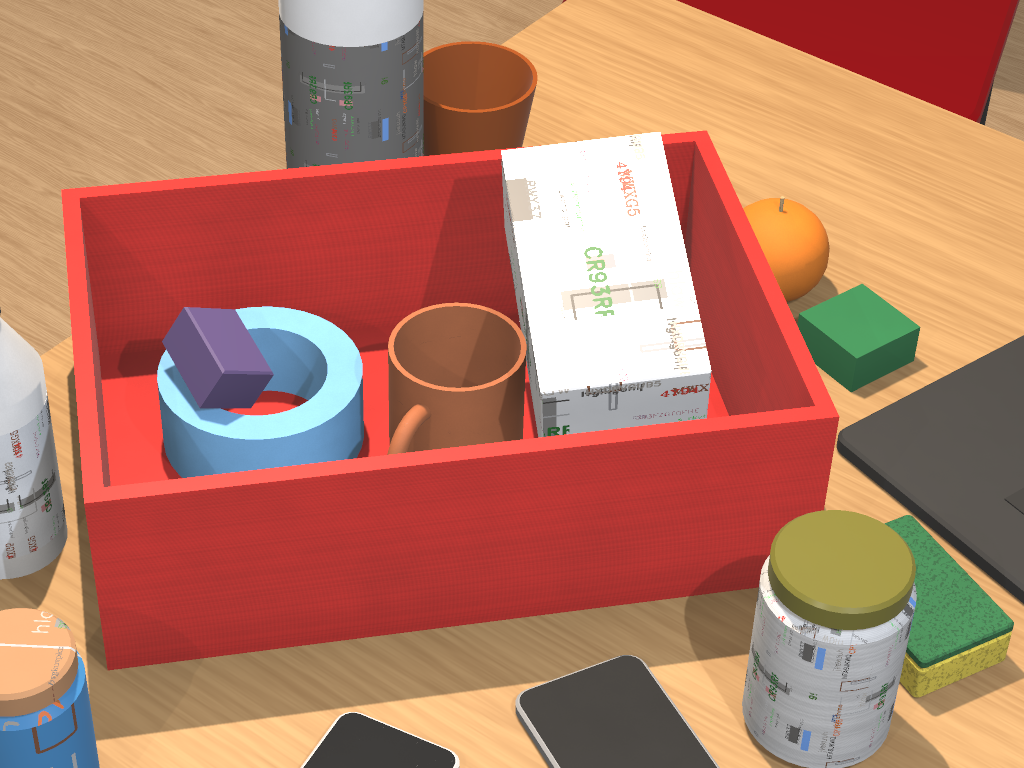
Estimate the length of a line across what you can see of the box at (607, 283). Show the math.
True span: about 9.4 cm
Endpoints: (516, 298), (689, 270)
Apparent span = sqrt((689 - 516)^2 + (298 - 270)^2) = 175 px
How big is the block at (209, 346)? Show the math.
True span: about 6.5 cm
Endpoints: (186, 307), (247, 408)
Apparent span = sqrt((247 - 186)^2 + (408 - 307)^2) = 118 px
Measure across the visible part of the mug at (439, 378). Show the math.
True span: about 7.3 cm
Endpoints: (388, 378), (524, 379)
Apparent span = sqrt((524 - 388)^2 + (379 - 378)^2) = 136 px
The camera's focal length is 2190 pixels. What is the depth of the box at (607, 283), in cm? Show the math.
Distance = focal length * true span / apparent span = 2190 * 9.4 / 175 = 117.6 cm
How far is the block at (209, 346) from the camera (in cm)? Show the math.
Distance = focal length * true span / apparent span = 2190 * 6.5 / 118 = 120.6 cm
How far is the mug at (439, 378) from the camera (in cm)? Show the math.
Distance = focal length * true span / apparent span = 2190 * 7.3 / 136 = 117.6 cm
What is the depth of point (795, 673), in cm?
105.1
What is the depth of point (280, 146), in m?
2.831
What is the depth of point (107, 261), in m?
1.273
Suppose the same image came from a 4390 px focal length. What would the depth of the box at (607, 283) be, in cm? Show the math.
Distance = focal length * true span / apparent span = 4390 * 9.4 / 175 = 235.8 cm
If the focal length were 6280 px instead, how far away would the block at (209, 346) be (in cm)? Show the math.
Distance = focal length * true span / apparent span = 6280 * 6.5 / 118 = 345.9 cm
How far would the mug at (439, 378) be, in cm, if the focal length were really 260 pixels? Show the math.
Distance = focal length * true span / apparent span = 260 * 7.3 / 136 = 14.0 cm
